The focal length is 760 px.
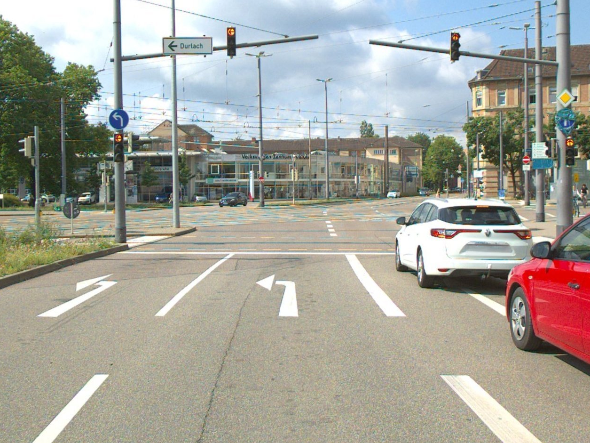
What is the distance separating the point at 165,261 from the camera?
54.4ft

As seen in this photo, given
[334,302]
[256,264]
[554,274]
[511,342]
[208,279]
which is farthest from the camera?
[256,264]

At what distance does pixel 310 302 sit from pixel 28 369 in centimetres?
495

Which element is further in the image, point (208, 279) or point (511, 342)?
point (208, 279)

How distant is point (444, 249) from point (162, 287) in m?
4.49

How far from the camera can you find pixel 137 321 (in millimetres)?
8904

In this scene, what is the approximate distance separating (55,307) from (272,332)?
3345 millimetres

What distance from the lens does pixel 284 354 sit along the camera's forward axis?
286 inches

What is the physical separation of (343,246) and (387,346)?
1438 centimetres

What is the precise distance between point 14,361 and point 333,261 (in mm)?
11149

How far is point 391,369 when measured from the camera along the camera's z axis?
22.1 feet

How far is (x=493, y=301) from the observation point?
1106 cm

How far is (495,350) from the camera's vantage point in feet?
24.8

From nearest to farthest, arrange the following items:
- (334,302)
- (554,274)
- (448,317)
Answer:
1. (554,274)
2. (448,317)
3. (334,302)

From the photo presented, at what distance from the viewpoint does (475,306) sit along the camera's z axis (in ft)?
34.6

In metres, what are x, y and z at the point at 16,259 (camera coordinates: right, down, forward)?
(-5.55, 0.72, 14.98)

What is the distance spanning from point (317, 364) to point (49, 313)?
4.14 metres

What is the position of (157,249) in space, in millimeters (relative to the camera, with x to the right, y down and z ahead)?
(-3680, 723, 20299)

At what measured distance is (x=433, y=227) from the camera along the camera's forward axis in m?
12.3

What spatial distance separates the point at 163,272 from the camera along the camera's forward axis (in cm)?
1444

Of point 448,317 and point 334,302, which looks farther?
point 334,302

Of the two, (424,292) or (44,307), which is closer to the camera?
(44,307)

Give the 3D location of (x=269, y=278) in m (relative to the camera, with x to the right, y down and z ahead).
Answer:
(-0.46, 0.98, 13.62)
